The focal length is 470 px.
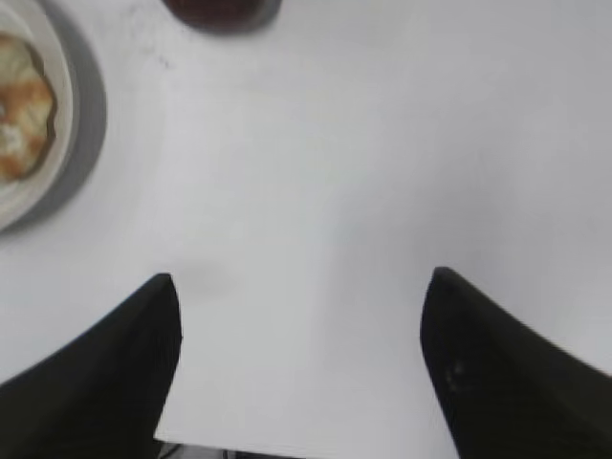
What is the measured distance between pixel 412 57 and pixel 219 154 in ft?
0.499

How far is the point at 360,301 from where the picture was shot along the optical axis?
0.356m

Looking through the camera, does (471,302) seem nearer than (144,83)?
Yes

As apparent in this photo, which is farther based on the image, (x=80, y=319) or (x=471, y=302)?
(x=80, y=319)

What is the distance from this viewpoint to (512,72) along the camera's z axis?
1.078 ft

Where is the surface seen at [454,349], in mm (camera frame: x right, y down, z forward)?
(31, 29, 101)

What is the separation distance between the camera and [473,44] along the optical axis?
326 mm

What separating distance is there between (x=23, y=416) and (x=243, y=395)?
322 millimetres

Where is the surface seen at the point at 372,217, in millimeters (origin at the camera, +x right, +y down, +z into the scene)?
(47, 4, 346)

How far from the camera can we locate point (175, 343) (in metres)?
0.116

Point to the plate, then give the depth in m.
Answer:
(60, 125), 0.318 m

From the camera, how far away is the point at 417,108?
333mm

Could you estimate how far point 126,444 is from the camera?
3.46 inches

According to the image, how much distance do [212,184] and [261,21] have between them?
118 mm

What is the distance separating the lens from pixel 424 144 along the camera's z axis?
337 mm

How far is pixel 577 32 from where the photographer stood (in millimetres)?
324

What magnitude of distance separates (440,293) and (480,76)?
0.871 feet
